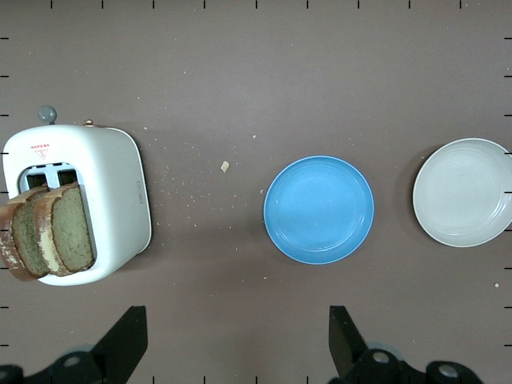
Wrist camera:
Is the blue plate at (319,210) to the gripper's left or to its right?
Should be right.
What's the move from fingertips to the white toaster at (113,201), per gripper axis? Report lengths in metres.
Travel 0.195 m to the left, 0.030 m up and 0.275 m forward.
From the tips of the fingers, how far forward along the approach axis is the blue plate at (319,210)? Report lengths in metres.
Close to 0.410 m.
